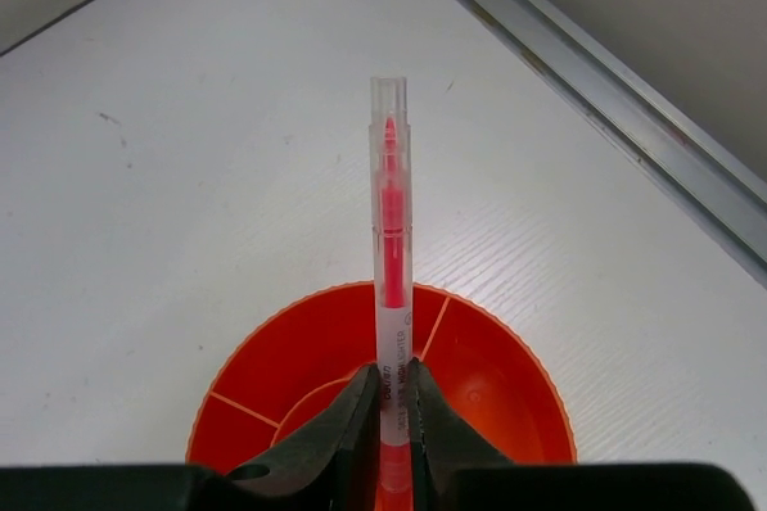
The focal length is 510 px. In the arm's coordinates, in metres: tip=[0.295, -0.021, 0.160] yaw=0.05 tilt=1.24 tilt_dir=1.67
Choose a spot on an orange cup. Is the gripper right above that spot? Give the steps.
Orange cup: pixel (493, 369)
Where the gripper would land: (395, 374)
Error right in the picture ≈ 0.030 m
Error up in the picture ≈ 0.016 m
Picture right, in the arm's axes = (cos(yaw), sin(yaw)) = (cos(0.05), sin(0.05)) = (0.999, 0.050)
Picture up, in the arm's axes = (-sin(yaw), cos(yaw)) = (-0.050, 0.999)
Move = error right × picture right + error up × picture up = 0.030 × (0.999, 0.050) + 0.016 × (-0.050, 0.999) = (0.029, 0.017) m
Target = tip + move = (0.295, -0.021) + (0.029, 0.017) = (0.324, -0.004) m
Length of the move = √(0.029² + 0.017²) = 0.034 m
Lined up (within 0.02 m)? 0.034 ≥ 0.02, so no
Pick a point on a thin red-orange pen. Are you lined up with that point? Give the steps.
Thin red-orange pen: pixel (388, 242)
Where the gripper would land: (395, 374)
Error right in the picture ≈ 0.005 m
Error up in the picture ≈ 0.026 m
Picture right, in the arm's axes = (cos(yaw), sin(yaw)) = (cos(0.05), sin(0.05)) = (0.999, 0.050)
Picture up, in the arm's axes = (-sin(yaw), cos(yaw)) = (-0.050, 0.999)
Move = error right × picture right + error up × picture up = 0.005 × (0.999, 0.050) + 0.026 × (-0.050, 0.999) = (0.004, 0.026) m
Target = tip + move = (0.295, -0.021) + (0.004, 0.026) = (0.299, 0.005) m
Length of the move = √(0.004² + 0.026²) = 0.026 m
Lined up (within 0.02 m)? 0.026 ≥ 0.02, so no
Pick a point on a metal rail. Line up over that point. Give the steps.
Metal rail: pixel (668, 138)
Where the gripper would land: (395, 374)
Error right in the picture ≈ 0.156 m
Error up in the picture ≈ 0.188 m
Picture right, in the arm's axes = (cos(yaw), sin(yaw)) = (cos(0.05), sin(0.05)) = (0.999, 0.050)
Picture up, in the arm's axes = (-sin(yaw), cos(yaw)) = (-0.050, 0.999)
Move = error right × picture right + error up × picture up = 0.156 × (0.999, 0.050) + 0.188 × (-0.050, 0.999) = (0.146, 0.196) m
Target = tip + move = (0.295, -0.021) + (0.146, 0.196) = (0.441, 0.175) m
Length of the move = √(0.146² + 0.196²) = 0.244 m
Already lined up (within 0.02 m)? 0.244 ≥ 0.02, so no
